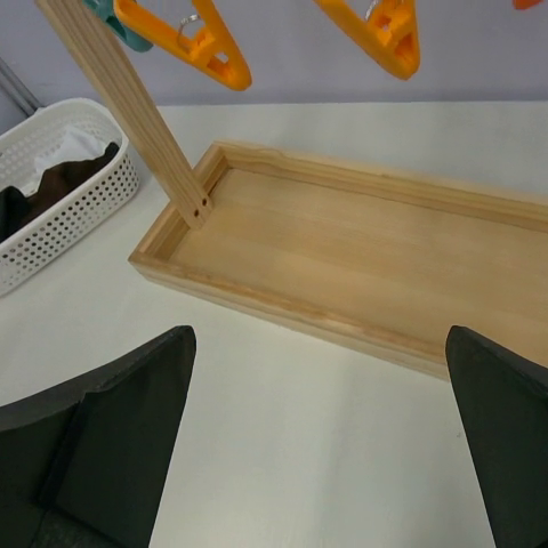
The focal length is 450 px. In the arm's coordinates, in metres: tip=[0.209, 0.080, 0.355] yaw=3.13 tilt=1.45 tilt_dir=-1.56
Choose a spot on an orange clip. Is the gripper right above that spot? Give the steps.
Orange clip: pixel (211, 50)
Going straight down, the gripper lands at: (388, 489)
Gap right in the picture ~ -0.037 m
Gap up in the picture ~ 0.115 m
Picture right, in the arm's axes = (cos(yaw), sin(yaw)) = (cos(3.13), sin(3.13)) = (-1.000, 0.012)
Picture up, in the arm's axes = (-sin(yaw), cos(yaw)) = (-0.012, -1.000)
Move = gap right * picture right + gap up * picture up = -0.037 * (-1.000, 0.012) + 0.115 * (-0.012, -1.000) = (0.036, -0.115) m
New position = tip + move = (0.209, 0.080) + (0.036, -0.115) = (0.245, -0.035) m
Length of the move = sqrt(0.036**2 + (-0.115)**2) = 0.121 m
Lined up (within 0.02 m)? 0.121 >= 0.02, so no
